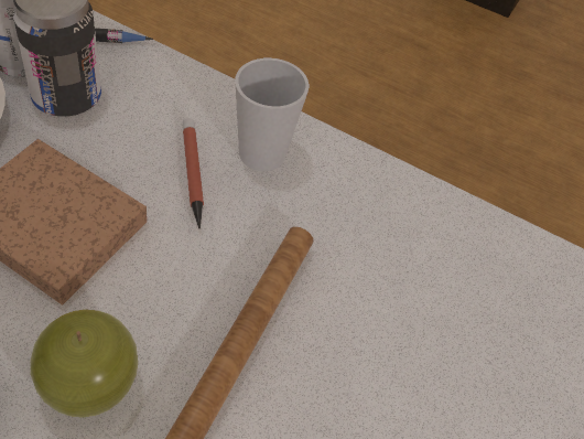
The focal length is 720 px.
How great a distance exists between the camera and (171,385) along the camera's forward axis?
56.4 centimetres

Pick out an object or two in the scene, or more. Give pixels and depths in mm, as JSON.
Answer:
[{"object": "marker", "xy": [193, 169], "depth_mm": 682}, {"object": "box", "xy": [49, 220], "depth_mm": 612}, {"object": "jar", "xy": [57, 44], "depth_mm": 640}]

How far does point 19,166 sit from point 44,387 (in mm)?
234

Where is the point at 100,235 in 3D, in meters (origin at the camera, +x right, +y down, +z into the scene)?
(-0.164, 0.014, 0.609)

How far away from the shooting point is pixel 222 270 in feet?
2.079

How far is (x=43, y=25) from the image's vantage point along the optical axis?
2.051 feet

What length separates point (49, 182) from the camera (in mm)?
636

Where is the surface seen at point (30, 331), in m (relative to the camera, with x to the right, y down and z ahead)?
(-0.212, 0.091, 0.575)

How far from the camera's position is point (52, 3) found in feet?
2.068

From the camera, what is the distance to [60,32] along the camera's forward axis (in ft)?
2.080

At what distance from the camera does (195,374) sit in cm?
57.2

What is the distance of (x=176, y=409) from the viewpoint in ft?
1.815
